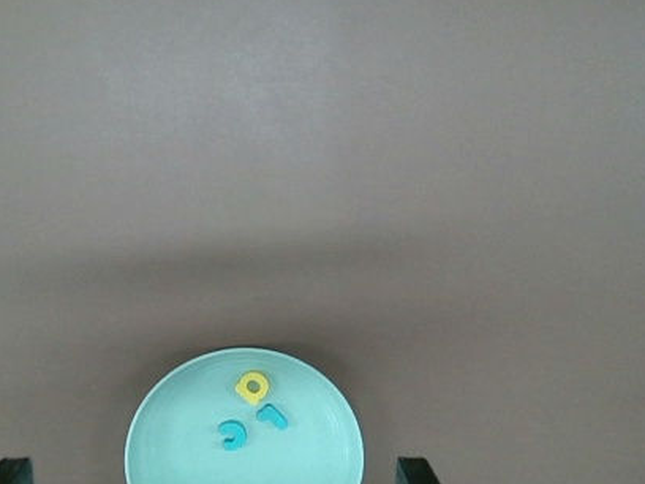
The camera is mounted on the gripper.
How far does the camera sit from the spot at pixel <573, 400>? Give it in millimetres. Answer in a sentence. The estimated depth of the spot at pixel <573, 400> from the camera is 561 mm.
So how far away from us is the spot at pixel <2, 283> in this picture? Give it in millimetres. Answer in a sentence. Measured from the camera, the spot at pixel <2, 283> is 480 mm away.
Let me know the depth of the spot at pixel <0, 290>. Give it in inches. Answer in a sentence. The spot at pixel <0, 290> is at a depth of 18.9 in.
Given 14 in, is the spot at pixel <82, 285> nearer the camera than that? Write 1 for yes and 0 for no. 0
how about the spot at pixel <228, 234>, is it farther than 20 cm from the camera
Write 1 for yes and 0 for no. 1
